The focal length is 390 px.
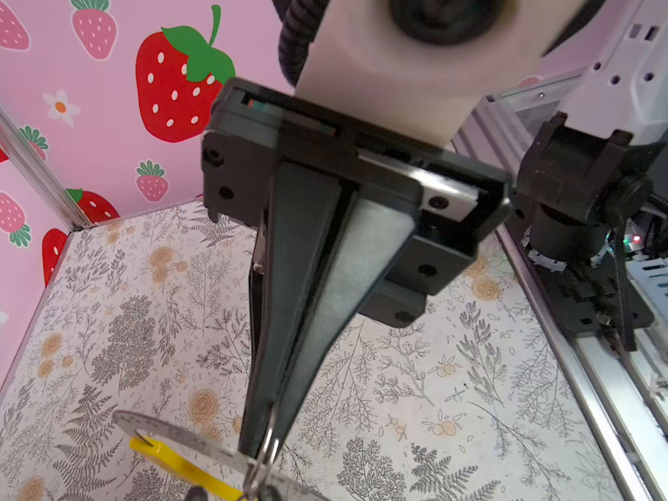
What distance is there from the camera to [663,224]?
508 millimetres

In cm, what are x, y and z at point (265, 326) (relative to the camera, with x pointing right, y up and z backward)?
(-2.0, -2.1, -11.0)

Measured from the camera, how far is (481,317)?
0.47 m

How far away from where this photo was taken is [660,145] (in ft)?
1.28

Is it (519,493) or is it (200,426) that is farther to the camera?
(200,426)

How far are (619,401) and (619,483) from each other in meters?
0.07

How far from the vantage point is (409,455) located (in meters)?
0.38

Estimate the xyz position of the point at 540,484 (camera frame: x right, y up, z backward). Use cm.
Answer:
(16.5, -18.4, -36.3)

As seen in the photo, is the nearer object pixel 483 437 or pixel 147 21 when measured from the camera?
pixel 483 437

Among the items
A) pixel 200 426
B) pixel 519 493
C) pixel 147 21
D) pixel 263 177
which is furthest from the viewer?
pixel 147 21

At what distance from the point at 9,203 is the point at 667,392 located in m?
0.90

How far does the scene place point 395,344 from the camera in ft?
1.50

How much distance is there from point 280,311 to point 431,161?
0.215ft

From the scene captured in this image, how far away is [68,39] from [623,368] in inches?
30.76

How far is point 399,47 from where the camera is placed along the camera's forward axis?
0.09 meters

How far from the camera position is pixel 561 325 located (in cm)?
44.6

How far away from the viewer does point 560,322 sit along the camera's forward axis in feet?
1.47

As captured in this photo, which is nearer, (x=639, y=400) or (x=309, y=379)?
(x=309, y=379)

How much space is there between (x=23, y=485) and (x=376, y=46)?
1.895ft

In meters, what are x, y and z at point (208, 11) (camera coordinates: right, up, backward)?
(-0.183, 0.319, -0.552)

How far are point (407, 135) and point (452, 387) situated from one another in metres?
0.34

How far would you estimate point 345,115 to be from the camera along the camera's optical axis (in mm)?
132

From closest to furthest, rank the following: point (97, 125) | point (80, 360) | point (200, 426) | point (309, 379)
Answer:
1. point (309, 379)
2. point (200, 426)
3. point (80, 360)
4. point (97, 125)
